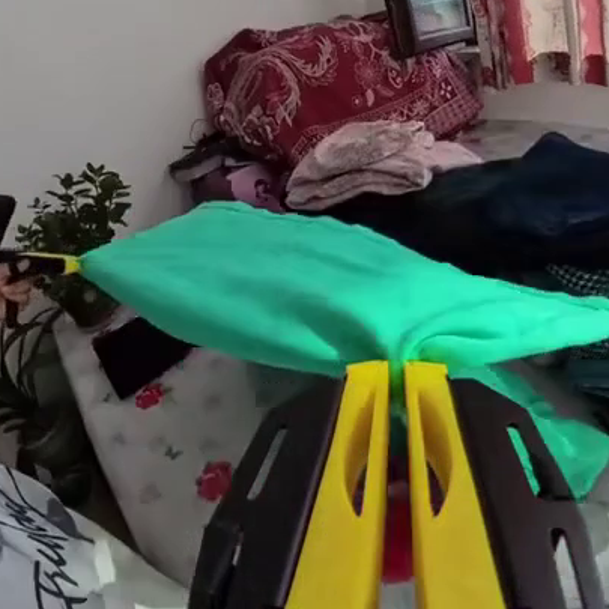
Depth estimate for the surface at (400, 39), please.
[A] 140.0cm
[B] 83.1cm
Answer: [A]
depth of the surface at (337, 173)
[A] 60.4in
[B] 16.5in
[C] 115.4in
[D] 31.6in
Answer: [D]
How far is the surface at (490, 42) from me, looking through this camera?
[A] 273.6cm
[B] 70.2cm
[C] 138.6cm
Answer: [C]
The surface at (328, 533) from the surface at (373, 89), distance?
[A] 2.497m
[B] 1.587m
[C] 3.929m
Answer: [B]
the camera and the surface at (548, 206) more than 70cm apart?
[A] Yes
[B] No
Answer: [B]
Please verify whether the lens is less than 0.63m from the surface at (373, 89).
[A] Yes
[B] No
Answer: [B]
